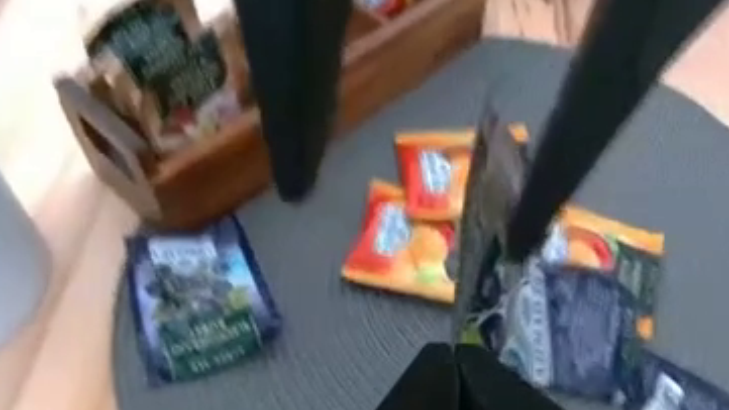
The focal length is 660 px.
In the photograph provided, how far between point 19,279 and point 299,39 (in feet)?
0.79

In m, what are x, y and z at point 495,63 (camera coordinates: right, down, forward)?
(0.084, -0.089, 0.423)

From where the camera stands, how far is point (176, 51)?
12.71 inches

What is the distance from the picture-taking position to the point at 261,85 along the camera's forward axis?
0.12m

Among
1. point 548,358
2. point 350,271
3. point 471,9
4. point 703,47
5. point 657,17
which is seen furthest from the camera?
point 703,47

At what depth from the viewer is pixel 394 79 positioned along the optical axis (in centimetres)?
38.8

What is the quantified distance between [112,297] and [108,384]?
0.04m

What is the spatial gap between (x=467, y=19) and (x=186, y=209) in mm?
210

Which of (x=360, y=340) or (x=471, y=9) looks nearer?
(x=360, y=340)

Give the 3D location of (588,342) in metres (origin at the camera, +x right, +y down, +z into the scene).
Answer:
(0.104, 0.063, 0.292)

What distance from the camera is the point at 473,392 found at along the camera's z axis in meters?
0.08

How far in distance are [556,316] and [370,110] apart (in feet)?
0.54

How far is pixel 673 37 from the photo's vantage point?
94 millimetres

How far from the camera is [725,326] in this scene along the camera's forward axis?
310 mm

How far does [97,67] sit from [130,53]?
0.66 inches

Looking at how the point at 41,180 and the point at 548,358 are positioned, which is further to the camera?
the point at 41,180

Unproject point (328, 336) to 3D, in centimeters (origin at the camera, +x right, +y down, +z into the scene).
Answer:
(-1.7, 6.2, 30.3)

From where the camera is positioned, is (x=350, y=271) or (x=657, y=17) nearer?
(x=657, y=17)

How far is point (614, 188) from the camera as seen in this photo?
36.2cm

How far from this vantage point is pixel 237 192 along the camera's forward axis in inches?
13.34

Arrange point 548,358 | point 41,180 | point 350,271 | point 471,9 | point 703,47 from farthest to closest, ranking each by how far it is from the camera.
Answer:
point 703,47 > point 471,9 > point 41,180 > point 350,271 > point 548,358

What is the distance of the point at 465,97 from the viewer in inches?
15.85
